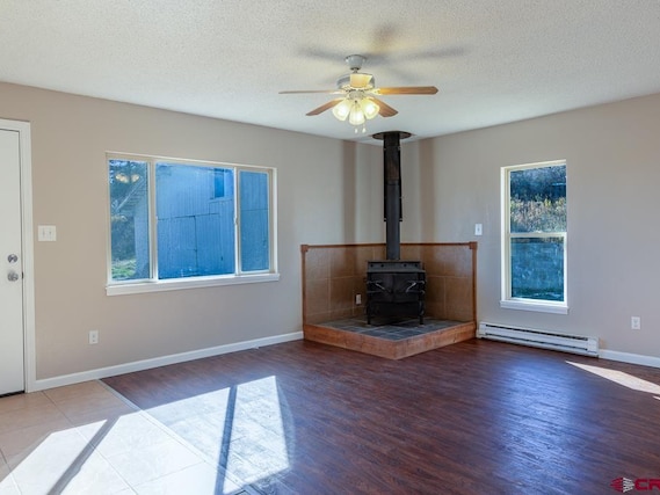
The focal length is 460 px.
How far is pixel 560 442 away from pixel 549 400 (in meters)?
0.71

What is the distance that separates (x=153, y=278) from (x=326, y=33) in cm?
274

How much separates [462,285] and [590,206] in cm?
163

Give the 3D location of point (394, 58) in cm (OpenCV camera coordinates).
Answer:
(44, -128, 313)

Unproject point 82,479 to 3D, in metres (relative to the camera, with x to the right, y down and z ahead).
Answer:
(-1.22, 1.14, 2.25)

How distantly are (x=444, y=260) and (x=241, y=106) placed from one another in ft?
9.93

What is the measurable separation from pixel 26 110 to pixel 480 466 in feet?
13.0

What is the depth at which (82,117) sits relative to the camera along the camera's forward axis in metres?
3.79

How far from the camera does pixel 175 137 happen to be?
432 centimetres

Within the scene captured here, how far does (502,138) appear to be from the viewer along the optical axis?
506cm

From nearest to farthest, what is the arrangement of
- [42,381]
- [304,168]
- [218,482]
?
[218,482] < [42,381] < [304,168]

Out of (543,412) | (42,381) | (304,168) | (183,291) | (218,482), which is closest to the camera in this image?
(218,482)

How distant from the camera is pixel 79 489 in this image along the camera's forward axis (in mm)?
2157

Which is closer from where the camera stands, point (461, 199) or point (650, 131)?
point (650, 131)

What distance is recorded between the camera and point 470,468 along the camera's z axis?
2315 mm

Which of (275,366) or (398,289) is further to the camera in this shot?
(398,289)

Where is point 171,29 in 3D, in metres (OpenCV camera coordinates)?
(-0.91, -1.25, 2.62)

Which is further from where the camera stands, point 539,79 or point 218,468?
point 539,79

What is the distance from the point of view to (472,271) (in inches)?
212

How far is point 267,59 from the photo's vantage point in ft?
10.2

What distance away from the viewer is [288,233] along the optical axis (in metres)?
5.19

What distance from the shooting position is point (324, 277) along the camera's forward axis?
18.2ft

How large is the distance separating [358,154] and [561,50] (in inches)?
124
